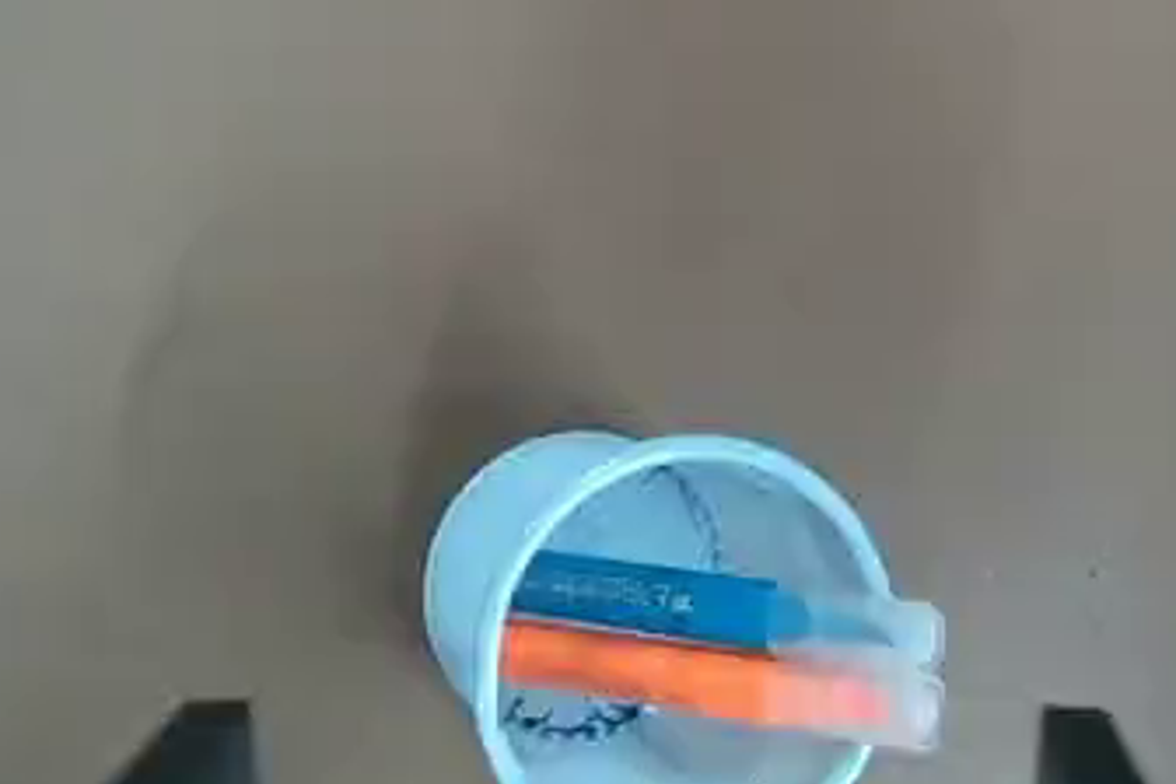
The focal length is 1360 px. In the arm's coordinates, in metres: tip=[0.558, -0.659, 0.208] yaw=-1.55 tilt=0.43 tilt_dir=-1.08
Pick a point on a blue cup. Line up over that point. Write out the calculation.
Blue cup: pixel (481, 582)
Spot straight below the gripper: (472, 588)
Error right in the image ≈ 0.004 m
Error up in the image ≈ -0.001 m
Image right, in the arm's axes = (cos(yaw), sin(yaw)) = (cos(-1.55), sin(-1.55)) = (0.021, -1.000)
Image up, in the arm's axes = (-sin(yaw), cos(yaw)) = (1.000, 0.021)
Move = error right × image right + error up × image up = 0.004 × (0.021, -1.000) + (-0.001) × (1.000, 0.021) = (-0.001, -0.004) m
Target = tip + move = (0.558, -0.659) + (-0.001, -0.004) = (0.557, -0.663) m
Distance to move = √((-0.001)² + (-0.004)²) = 0.004 m
Lined up already (within 0.02 m)? 0.004 < 0.02, so yes
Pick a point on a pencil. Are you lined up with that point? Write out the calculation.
Pencil: pixel (691, 680)
Spot straight below the gripper: (472, 588)
Error right in the image ≈ 0.044 m
Error up in the image ≈ -0.021 m
Image right, in the arm's axes = (cos(yaw), sin(yaw)) = (cos(-1.55), sin(-1.55)) = (0.021, -1.000)
Image up, in the arm's axes = (-sin(yaw), cos(yaw)) = (1.000, 0.021)
Move = error right × image right + error up × image up = 0.044 × (0.021, -1.000) + (-0.021) × (1.000, 0.021) = (-0.020, -0.044) m
Target = tip + move = (0.558, -0.659) + (-0.020, -0.044) = (0.538, -0.703) m
Distance to move = √((-0.020)² + (-0.044)²) = 0.048 m
Lined up (within 0.02 m)? 0.048 ≥ 0.02, so no
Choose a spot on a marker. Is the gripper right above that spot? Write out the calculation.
Marker: pixel (652, 596)
Spot straight below the gripper: (472, 588)
Error right in the image ≈ 0.042 m
Error up in the image ≈ -0.007 m
Image right, in the arm's axes = (cos(yaw), sin(yaw)) = (cos(-1.55), sin(-1.55)) = (0.021, -1.000)
Image up, in the arm's axes = (-sin(yaw), cos(yaw)) = (1.000, 0.021)
Move = error right × image right + error up × image up = 0.042 × (0.021, -1.000) + (-0.007) × (1.000, 0.021) = (-0.006, -0.042) m
Target = tip + move = (0.558, -0.659) + (-0.006, -0.042) = (0.552, -0.701) m
Distance to move = √((-0.006)² + (-0.042)²) = 0.042 m
Lined up (within 0.02 m)? 0.042 ≥ 0.02, so no
